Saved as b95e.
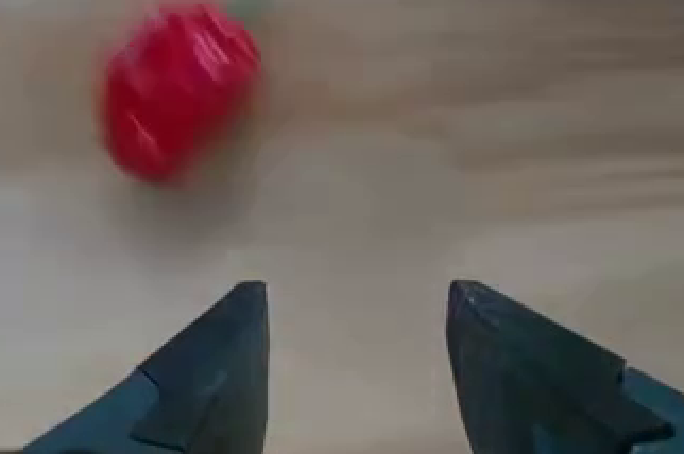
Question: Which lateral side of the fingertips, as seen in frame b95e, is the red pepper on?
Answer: Left.

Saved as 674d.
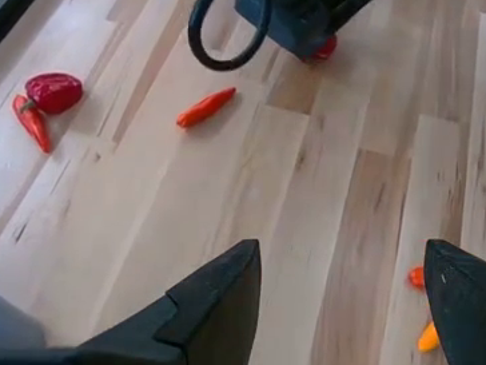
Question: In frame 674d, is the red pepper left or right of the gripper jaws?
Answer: Left.

